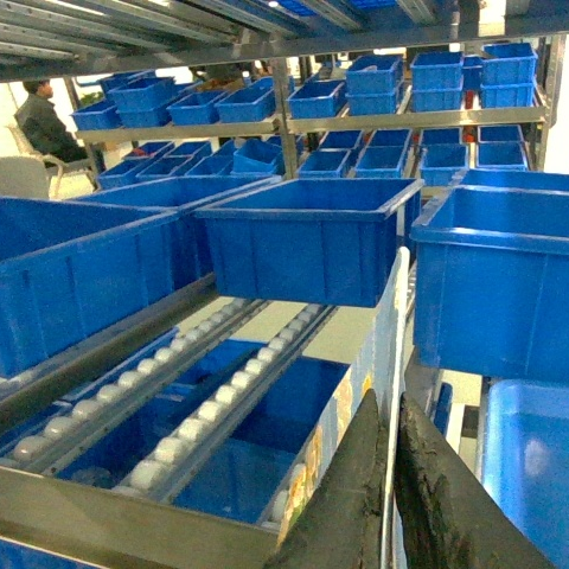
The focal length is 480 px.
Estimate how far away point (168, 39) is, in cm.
101.0
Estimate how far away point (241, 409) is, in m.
0.573
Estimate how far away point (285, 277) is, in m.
0.805
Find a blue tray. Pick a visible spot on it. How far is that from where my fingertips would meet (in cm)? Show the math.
Where the fingertips would meet: pixel (391, 402), depth ≈ 10.1 cm
Blue tray: pixel (333, 225), depth ≈ 74.9 cm
Ahead = object depth − fingertip depth = 74.9 − 10.1 = 64.8 cm
Right of the fingertips ≈ -3.4 cm
Down from the fingertips ≈ -13.2 cm
Straight-line distance = √(ahead² + right² + down²) = √(64.8² + (-3.4)² + (-13.2)²) = 66.2 cm
